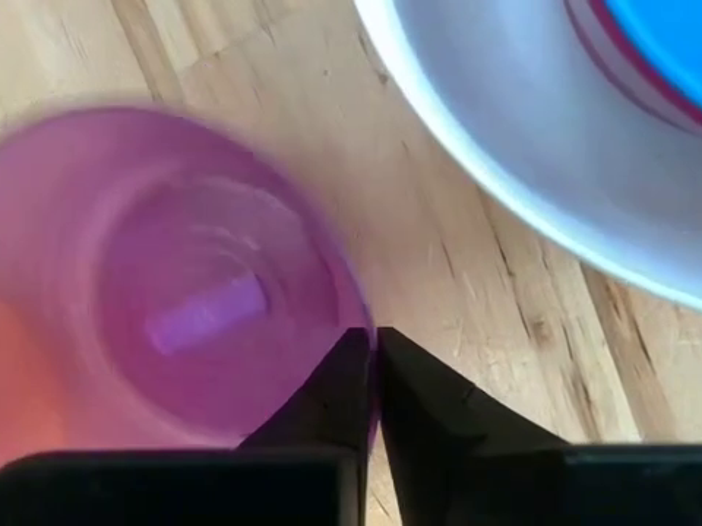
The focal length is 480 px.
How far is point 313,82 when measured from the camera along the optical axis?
13.5cm

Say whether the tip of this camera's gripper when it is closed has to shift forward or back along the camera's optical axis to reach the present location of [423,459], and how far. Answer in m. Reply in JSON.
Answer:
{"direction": "back", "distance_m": 0.039}

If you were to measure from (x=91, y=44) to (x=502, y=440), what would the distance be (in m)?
0.16

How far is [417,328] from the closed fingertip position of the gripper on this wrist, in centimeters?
3.3

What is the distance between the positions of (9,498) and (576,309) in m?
0.13

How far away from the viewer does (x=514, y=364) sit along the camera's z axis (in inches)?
5.33

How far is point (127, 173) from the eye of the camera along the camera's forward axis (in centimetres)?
13.0

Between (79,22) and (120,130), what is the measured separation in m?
0.06

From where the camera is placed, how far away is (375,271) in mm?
140

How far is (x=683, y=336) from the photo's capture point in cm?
12.5

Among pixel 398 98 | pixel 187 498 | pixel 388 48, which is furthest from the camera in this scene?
pixel 398 98

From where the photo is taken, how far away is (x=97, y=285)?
140mm

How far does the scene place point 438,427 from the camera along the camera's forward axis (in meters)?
0.06

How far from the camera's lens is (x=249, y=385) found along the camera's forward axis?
0.14 metres

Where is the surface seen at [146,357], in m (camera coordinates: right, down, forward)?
(-0.063, 0.029, 0.143)

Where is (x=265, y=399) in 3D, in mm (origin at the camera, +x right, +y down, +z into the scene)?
(-25, 41, 140)

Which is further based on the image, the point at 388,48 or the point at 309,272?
the point at 309,272

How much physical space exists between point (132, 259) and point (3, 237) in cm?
3.4

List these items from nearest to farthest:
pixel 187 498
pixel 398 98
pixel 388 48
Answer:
pixel 187 498 → pixel 388 48 → pixel 398 98

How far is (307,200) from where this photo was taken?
0.14 meters

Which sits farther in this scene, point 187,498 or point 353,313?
point 353,313

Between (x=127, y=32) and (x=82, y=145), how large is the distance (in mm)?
46

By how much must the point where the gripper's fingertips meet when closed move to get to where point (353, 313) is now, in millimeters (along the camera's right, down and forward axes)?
(-5, -4, 30)

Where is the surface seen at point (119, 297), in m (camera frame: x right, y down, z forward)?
(-0.071, 0.010, 0.141)

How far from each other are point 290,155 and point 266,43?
0.107 ft

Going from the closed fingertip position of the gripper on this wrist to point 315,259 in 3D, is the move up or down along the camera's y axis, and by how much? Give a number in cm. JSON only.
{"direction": "up", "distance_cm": 2.0}
